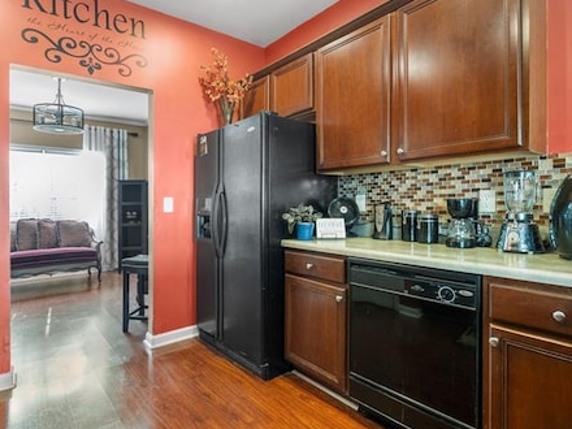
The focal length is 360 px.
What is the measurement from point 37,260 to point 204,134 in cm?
352

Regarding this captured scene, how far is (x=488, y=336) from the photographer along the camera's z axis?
152 cm

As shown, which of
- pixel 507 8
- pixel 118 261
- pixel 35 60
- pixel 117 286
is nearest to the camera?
pixel 507 8

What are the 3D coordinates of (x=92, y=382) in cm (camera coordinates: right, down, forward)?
(-125, 109, 226)

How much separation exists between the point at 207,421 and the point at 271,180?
4.74 ft

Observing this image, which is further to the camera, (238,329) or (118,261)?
(118,261)

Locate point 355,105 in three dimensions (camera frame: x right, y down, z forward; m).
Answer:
(0.44, -0.71, 2.37)

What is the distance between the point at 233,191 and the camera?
260cm

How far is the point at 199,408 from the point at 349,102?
2.09 metres

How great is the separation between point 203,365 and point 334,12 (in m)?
2.90

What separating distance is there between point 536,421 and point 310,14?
9.90 feet

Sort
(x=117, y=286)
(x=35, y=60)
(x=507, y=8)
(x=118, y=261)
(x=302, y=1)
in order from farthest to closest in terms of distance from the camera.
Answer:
1. (x=118, y=261)
2. (x=117, y=286)
3. (x=302, y=1)
4. (x=35, y=60)
5. (x=507, y=8)

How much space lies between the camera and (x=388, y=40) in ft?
7.12

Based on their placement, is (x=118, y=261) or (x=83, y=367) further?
(x=118, y=261)

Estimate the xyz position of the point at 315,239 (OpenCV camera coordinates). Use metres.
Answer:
(0.19, 0.17, 2.46)

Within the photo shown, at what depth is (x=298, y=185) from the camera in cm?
256

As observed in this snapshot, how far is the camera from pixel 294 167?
2.53 metres

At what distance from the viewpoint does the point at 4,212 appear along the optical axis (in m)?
2.17

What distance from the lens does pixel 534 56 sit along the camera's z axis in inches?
67.5

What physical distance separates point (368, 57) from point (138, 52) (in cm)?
178

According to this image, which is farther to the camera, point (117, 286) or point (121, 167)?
point (121, 167)

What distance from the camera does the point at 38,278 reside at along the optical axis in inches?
203

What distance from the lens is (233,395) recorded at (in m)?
2.19
